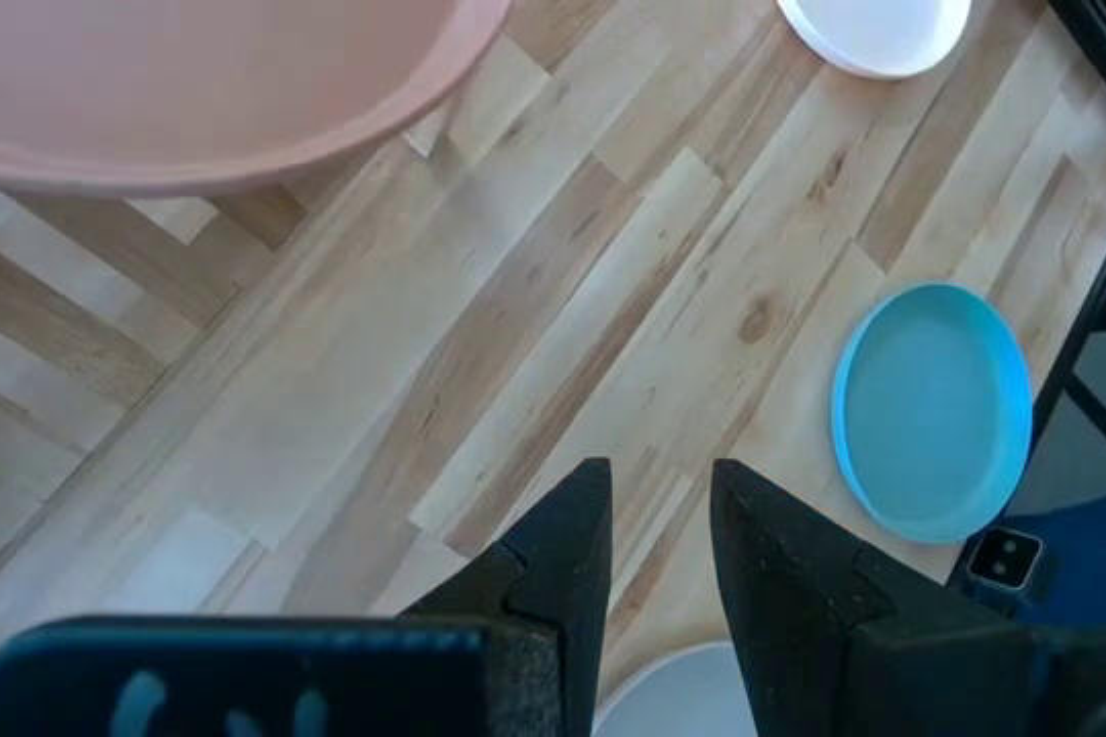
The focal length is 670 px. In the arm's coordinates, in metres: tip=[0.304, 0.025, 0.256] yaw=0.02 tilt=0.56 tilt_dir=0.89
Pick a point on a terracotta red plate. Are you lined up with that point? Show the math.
Terracotta red plate: pixel (125, 99)
Going straight down, the gripper lands at: (443, 443)
Offset right in the picture ≈ -0.095 m
Offset up in the picture ≈ 0.080 m
Picture right, in the arm's axes = (cos(yaw), sin(yaw)) = (cos(0.02), sin(0.02)) = (1.000, 0.020)
Picture up, in the arm's axes = (-sin(yaw), cos(yaw)) = (-0.020, 1.000)
Move = offset right · picture right + offset up · picture up = -0.095 · (1.000, 0.020) + 0.080 · (-0.020, 1.000) = (-0.097, 0.078) m
Target = tip + move = (0.304, 0.025) + (-0.097, 0.078) = (0.207, 0.103) m
Length of the move = √((-0.097)² + 0.078²) = 0.124 m
Lined up (within 0.02 m)? 0.124 ≥ 0.02, so no
